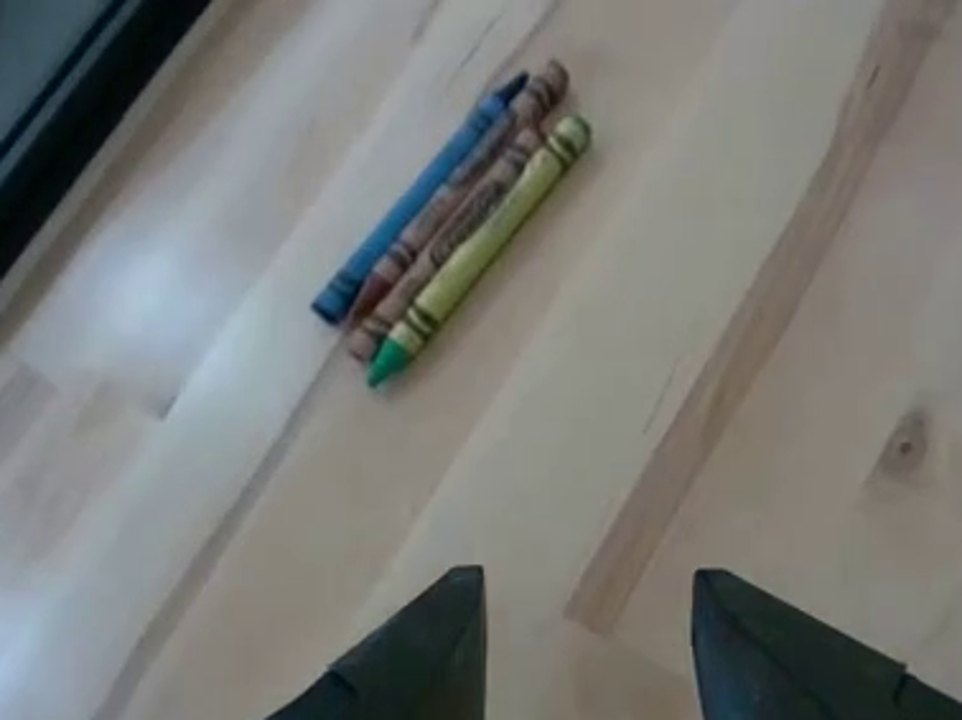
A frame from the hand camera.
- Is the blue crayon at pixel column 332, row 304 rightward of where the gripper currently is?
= nope
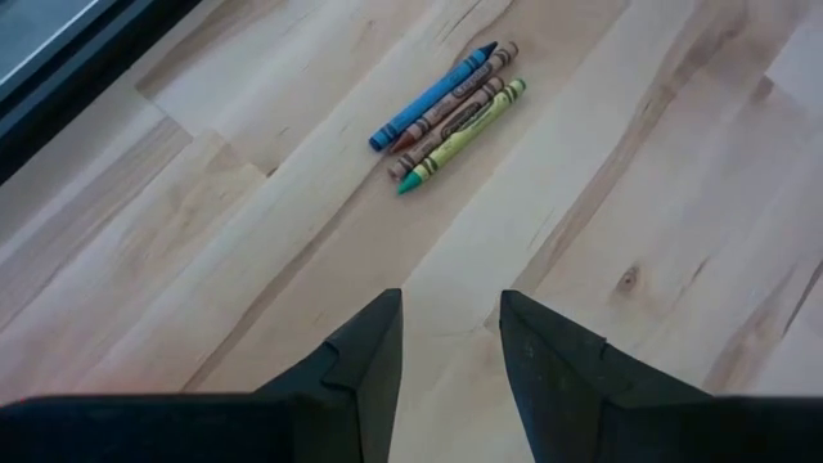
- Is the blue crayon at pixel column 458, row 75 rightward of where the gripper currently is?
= yep
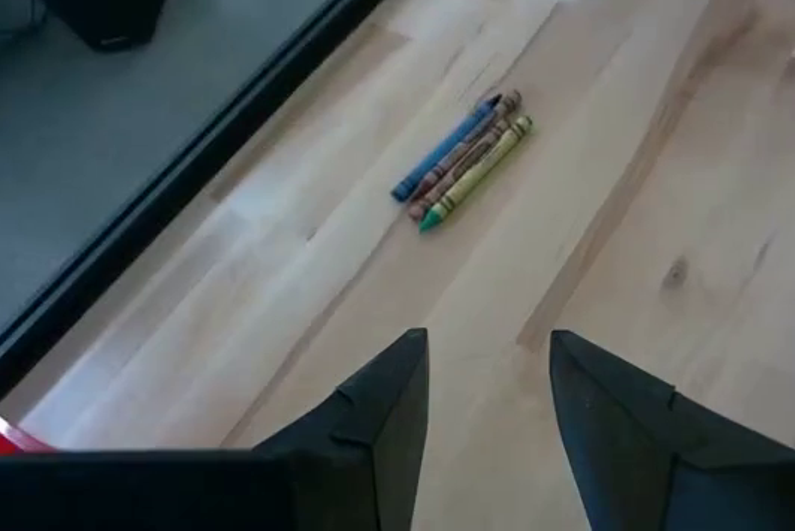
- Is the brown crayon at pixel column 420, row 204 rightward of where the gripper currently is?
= nope
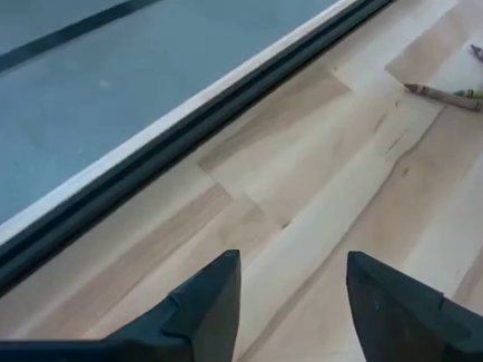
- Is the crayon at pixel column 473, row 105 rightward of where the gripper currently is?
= yep
